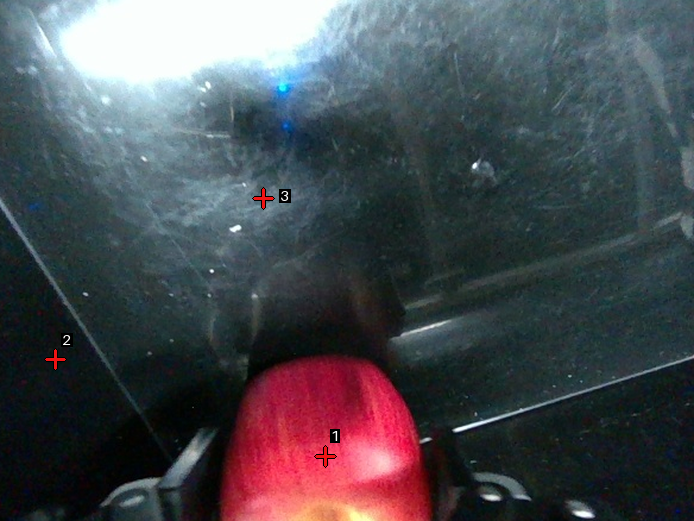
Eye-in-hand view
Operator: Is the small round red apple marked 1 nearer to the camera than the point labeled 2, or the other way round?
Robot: the small round red apple marked 1
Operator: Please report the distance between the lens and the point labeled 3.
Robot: 6.0 inches
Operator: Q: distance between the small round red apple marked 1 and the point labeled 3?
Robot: 3.2 inches
